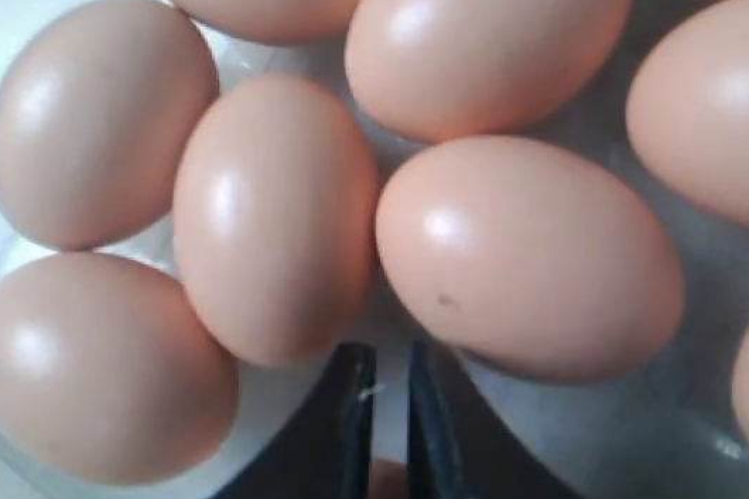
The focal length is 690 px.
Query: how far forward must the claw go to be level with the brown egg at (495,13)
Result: 2 cm.
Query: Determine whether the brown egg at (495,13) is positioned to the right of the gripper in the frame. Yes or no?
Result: Yes.
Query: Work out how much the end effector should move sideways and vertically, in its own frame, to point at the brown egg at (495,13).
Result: 2 cm right, then 6 cm up.
